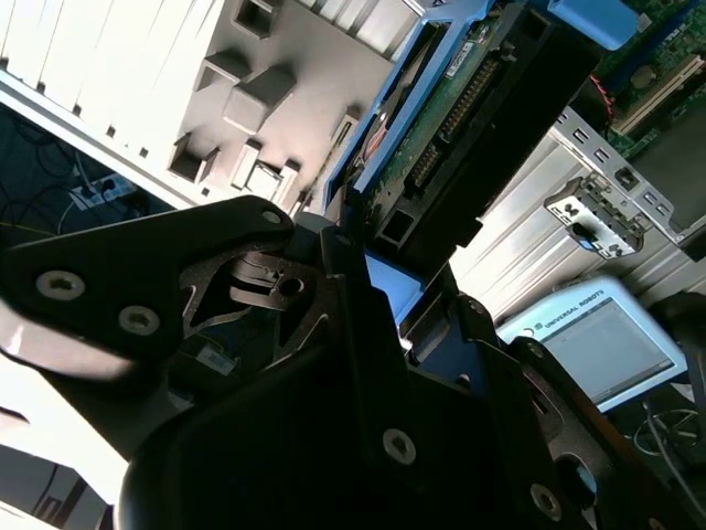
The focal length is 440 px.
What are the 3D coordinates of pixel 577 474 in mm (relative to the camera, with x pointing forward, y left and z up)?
(104, -55, -51)

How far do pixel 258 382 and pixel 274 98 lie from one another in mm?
321

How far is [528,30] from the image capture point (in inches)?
4.43

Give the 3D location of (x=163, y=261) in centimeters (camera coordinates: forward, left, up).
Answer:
(8.2, 3.5, 0.0)

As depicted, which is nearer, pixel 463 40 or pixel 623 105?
pixel 463 40

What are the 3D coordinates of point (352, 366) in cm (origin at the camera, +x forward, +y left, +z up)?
(7.9, 0.0, -1.9)

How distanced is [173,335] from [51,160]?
1646 millimetres

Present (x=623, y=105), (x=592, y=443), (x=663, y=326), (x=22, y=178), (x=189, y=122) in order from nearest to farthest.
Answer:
(x=592, y=443) → (x=623, y=105) → (x=189, y=122) → (x=663, y=326) → (x=22, y=178)

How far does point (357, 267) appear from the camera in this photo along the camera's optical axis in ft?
0.363

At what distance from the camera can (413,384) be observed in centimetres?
8.9

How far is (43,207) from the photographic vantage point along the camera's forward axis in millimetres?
1466

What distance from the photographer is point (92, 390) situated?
0.217 ft

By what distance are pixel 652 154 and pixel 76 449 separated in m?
0.523

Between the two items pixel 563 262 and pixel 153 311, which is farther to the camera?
pixel 563 262

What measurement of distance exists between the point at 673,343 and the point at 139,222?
26.20 inches

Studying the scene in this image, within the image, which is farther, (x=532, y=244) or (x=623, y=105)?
(x=532, y=244)

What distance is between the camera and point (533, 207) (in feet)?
1.667

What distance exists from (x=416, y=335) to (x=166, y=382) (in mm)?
83

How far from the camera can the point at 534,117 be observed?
11.9cm

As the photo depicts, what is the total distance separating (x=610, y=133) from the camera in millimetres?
439

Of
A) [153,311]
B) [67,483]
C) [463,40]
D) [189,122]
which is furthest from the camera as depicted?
[67,483]

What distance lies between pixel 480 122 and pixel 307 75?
0.357 meters

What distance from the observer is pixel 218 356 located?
1798 mm
